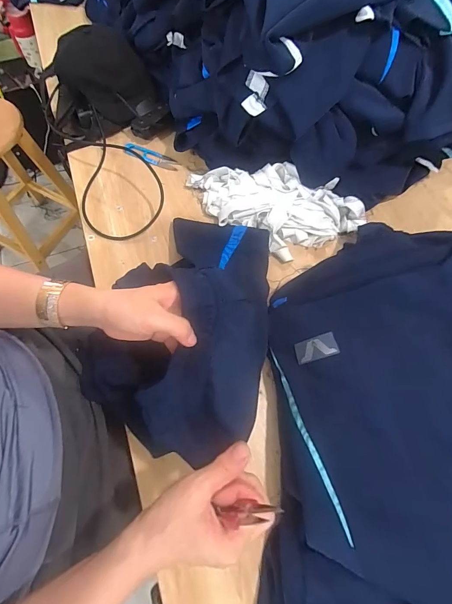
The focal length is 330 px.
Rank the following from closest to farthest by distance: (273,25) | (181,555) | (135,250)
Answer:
(181,555) → (273,25) → (135,250)

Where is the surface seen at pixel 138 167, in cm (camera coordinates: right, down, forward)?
(-17.2, -26.6, 57.9)

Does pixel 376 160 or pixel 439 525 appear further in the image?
pixel 376 160

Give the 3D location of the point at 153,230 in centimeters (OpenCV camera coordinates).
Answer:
(-12.7, -12.9, 53.9)

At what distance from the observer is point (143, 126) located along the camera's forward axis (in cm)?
56.3

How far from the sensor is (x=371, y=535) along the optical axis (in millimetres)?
373

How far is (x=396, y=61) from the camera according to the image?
1.439 ft

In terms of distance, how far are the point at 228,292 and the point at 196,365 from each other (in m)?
0.078

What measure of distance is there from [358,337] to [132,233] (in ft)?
1.188

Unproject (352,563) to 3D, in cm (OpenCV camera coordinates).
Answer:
(11.1, 23.3, 38.3)

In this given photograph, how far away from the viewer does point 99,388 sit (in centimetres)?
42.4

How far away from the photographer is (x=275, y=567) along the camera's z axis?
41.6cm

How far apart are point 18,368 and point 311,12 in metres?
0.553

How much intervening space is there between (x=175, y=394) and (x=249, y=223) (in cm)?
31.1

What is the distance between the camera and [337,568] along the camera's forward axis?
397 mm

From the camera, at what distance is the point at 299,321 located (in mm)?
456

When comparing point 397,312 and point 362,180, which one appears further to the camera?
point 362,180

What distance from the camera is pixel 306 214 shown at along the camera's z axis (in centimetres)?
54.4

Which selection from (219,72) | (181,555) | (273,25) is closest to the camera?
(181,555)

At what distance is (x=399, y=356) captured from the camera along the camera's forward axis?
394 mm

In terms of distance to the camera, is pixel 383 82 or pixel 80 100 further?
pixel 80 100

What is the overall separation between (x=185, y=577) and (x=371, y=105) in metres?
0.642

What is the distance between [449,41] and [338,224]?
0.305m
